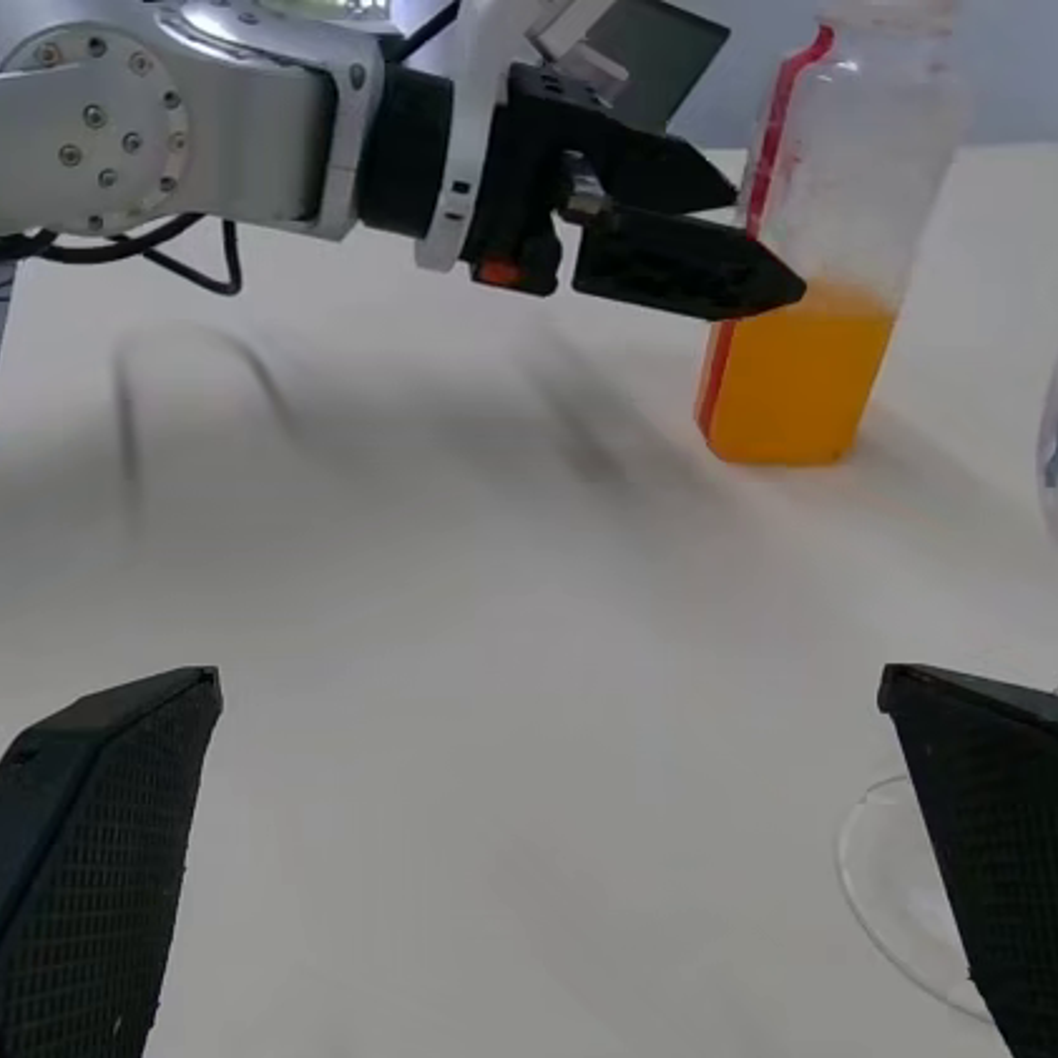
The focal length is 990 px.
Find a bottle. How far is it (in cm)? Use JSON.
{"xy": [863, 119], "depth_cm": 30.2}
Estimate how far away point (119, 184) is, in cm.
28.2
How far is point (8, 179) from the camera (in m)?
0.270
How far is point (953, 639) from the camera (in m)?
0.295
